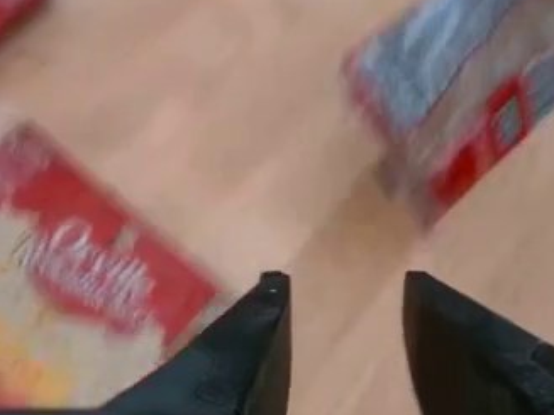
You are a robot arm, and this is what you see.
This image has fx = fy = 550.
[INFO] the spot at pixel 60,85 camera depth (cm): 30
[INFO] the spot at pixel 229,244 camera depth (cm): 28
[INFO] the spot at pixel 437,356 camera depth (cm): 8
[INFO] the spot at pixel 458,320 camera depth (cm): 8
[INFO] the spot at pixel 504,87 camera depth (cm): 25
